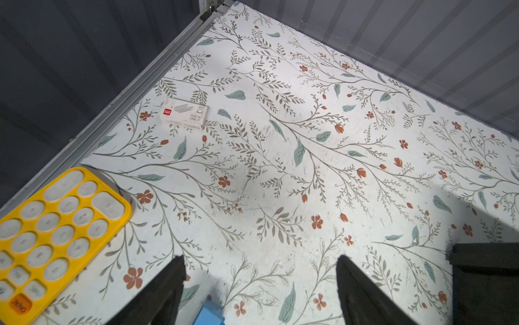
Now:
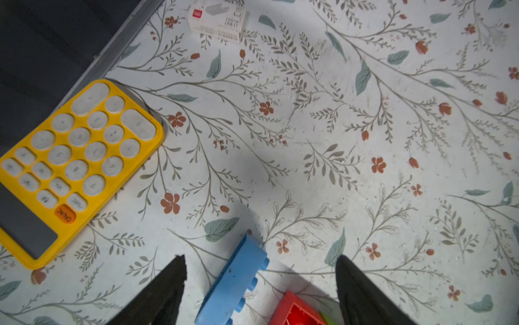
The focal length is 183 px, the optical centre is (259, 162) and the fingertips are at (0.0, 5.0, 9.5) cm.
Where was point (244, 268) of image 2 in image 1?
out of view
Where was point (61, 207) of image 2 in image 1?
[17, 297]
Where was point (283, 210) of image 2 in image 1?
[240, 272]
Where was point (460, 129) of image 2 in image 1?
[374, 187]
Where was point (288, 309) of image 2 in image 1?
out of view
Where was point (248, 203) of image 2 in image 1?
[208, 269]
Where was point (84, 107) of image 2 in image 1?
[56, 194]
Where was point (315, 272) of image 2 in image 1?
out of view
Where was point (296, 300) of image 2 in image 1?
out of view
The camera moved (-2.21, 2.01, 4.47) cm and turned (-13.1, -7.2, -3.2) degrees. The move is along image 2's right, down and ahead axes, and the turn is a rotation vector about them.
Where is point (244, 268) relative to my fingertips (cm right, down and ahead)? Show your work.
In image 1: out of view, so can't triangulate
Depth by eye ≈ 13.5 cm
Right of the camera ≈ -1.0 cm
Down from the camera ≈ 7.4 cm
Offset = (right, down, depth) - fingertips = (-1.0, 7.4, 13.5) - (0.0, 5.0, 9.5) = (-1.0, 2.4, 4.0) cm
Would the fingertips close on that exact spot? no
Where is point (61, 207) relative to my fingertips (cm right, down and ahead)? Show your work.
In image 1: (17, 297)
Lens distortion: small, but non-square pixels can throw off triangulation
Depth by eye ≈ 14.5 cm
Right of the camera ≈ -15.8 cm
Down from the camera ≈ 3.4 cm
Offset = (right, down, depth) - fingertips = (-15.8, 3.4, 14.5) - (0.0, 5.0, 9.5) = (-15.8, -1.6, 5.0) cm
Would the fingertips close on that exact spot? no
